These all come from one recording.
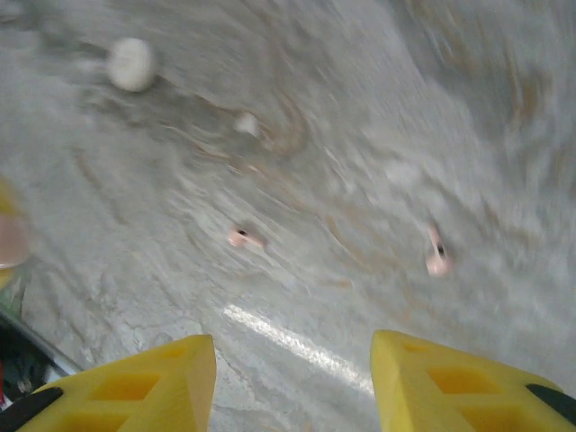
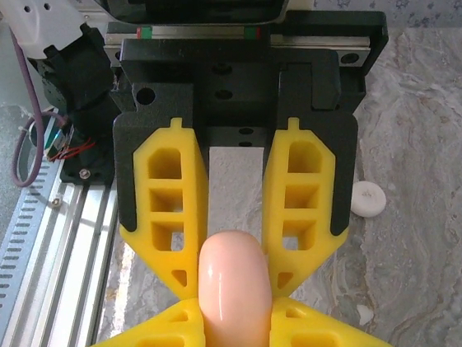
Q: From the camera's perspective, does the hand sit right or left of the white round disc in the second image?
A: left
